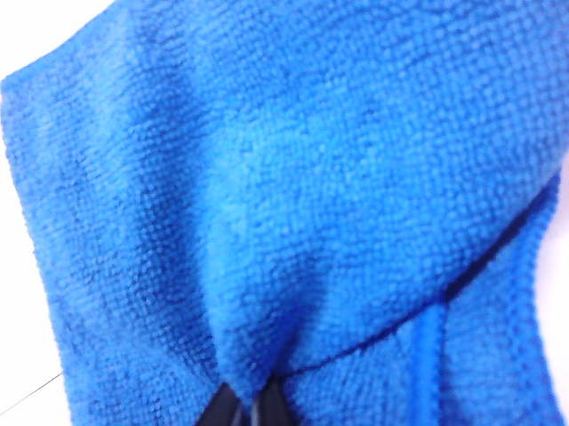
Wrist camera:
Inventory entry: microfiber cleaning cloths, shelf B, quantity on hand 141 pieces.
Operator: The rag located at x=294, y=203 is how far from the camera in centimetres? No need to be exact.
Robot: 9
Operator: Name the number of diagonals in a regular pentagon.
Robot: A regular pentagon has five diagonals.
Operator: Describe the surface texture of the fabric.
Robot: It has a fuzzy, bumpy texture made of many tiny raised loops or tufts.
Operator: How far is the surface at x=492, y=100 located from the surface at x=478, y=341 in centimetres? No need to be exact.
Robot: 5
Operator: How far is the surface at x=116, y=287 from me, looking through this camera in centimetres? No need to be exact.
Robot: 10
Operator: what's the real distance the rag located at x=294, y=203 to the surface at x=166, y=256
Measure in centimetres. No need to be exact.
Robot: 4
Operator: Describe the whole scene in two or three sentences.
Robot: A bright blue cloth fills most of the view, bunched and folded against a white background. Dark tips, probably those of the gripper, meet the cloth at the bottom edge, where the fabric gathers into creases.
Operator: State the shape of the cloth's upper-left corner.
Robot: A slightly rounded, roughly right-angled corner
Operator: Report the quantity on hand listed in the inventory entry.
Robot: The entry lists 141 pieces on hand.
